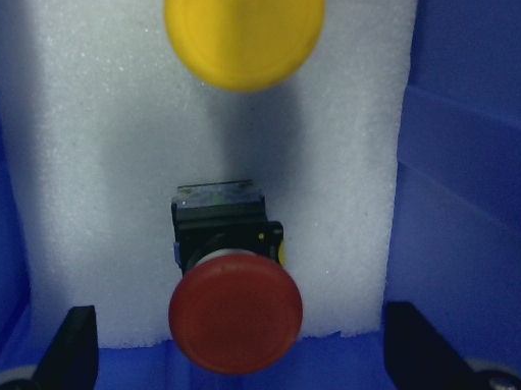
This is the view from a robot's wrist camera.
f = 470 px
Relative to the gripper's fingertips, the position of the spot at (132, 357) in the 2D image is lower.
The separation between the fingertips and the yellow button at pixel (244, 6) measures 0.104 metres.
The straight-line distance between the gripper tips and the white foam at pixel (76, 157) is 0.090 metres.
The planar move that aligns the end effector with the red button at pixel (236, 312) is 0.002 metres to the left and 0.015 metres up.
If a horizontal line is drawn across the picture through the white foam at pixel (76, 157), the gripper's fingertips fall below it.
